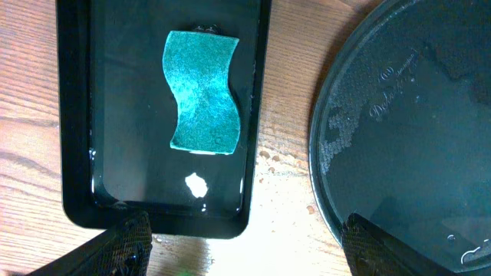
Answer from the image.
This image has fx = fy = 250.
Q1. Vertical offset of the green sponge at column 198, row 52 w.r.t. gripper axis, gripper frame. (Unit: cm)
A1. 4.2 cm up

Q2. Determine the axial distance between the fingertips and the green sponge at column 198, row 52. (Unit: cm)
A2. 17.1 cm

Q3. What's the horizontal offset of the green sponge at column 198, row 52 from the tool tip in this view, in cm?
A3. 4.5 cm to the left

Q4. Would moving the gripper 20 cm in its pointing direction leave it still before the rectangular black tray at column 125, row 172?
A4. No

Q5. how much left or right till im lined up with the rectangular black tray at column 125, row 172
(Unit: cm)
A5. 13.7 cm to the left

